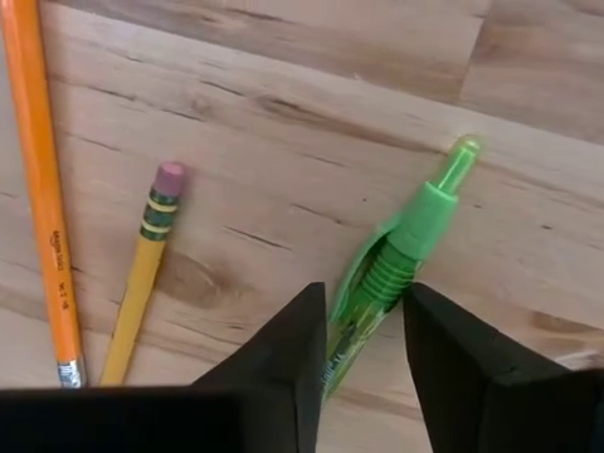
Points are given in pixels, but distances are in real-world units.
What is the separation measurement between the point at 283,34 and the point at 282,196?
0.098 ft

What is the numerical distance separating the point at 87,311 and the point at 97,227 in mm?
25

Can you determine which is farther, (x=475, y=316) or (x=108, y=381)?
(x=108, y=381)

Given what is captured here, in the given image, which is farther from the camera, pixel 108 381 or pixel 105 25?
pixel 108 381

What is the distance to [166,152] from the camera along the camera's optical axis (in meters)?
0.086

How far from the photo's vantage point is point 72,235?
9.9 centimetres

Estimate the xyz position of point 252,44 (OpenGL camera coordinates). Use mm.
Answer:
(-9, 33, -75)

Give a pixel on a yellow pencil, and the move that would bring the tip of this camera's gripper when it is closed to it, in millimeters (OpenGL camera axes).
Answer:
(146, 272), offset (-53, 8, 12)

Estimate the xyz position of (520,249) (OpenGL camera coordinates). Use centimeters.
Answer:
(4.2, -0.4, -7.5)

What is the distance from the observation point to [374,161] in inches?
3.06

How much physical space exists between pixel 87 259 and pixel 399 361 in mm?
78

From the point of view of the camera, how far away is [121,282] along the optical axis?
0.102 meters

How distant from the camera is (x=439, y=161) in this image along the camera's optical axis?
0.249 ft

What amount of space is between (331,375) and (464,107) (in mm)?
63

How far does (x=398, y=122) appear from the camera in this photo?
75 mm

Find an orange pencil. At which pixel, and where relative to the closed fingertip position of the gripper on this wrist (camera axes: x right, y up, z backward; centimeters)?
(42,189), offset (-7.4, 2.7, 1.6)

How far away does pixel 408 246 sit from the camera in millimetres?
78

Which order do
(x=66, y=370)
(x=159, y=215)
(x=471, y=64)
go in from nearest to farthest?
(x=471, y=64) < (x=159, y=215) < (x=66, y=370)

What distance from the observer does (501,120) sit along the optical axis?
0.071 meters
